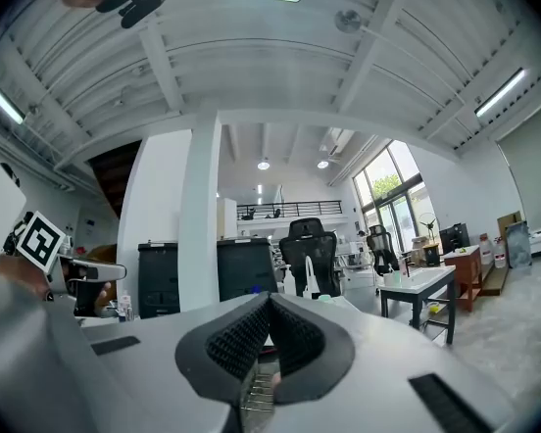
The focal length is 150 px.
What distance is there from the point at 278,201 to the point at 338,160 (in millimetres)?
3508

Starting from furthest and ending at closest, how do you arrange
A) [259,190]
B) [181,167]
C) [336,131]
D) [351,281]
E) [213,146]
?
1. [259,190]
2. [336,131]
3. [351,281]
4. [181,167]
5. [213,146]

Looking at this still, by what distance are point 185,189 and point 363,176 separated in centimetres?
739.9

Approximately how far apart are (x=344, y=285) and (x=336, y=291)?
8.725ft

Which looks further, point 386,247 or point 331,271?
point 386,247

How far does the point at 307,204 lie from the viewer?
6.743 metres

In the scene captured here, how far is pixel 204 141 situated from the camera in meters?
1.172

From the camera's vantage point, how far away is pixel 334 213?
6.677 metres

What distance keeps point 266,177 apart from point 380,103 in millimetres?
5711

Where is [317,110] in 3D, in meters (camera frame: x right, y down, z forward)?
(0.550, -1.259, 1.504)

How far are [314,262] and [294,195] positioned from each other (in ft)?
18.960

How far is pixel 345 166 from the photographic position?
6.265 meters

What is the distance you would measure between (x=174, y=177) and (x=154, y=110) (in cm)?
113.7

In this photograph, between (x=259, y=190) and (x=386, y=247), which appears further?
(x=259, y=190)

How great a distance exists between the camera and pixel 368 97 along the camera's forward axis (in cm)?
144.5

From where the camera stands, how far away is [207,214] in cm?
99.6

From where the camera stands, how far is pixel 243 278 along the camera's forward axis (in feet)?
3.878

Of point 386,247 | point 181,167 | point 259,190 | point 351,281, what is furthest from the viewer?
point 259,190

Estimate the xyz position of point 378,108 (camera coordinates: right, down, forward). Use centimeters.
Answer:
(155.2, -156.2, 157.8)

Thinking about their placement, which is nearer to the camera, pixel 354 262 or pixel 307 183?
pixel 354 262

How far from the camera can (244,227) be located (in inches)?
241.88

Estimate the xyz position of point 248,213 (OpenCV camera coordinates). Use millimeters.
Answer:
(-984, -153, 6571)

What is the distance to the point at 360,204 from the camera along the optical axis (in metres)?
6.432
